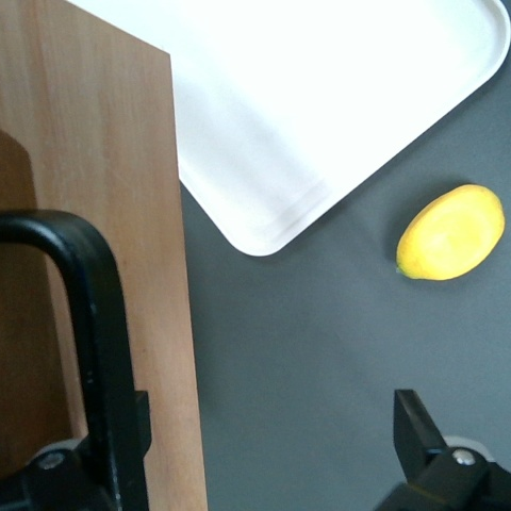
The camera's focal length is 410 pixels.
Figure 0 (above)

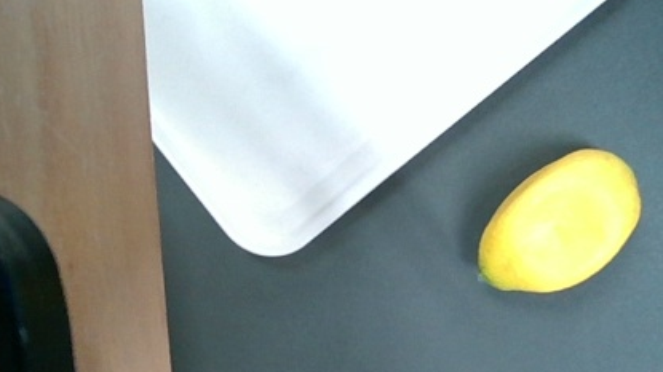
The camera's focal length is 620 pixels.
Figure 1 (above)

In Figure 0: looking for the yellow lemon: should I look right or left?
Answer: right
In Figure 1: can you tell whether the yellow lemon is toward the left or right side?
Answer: right
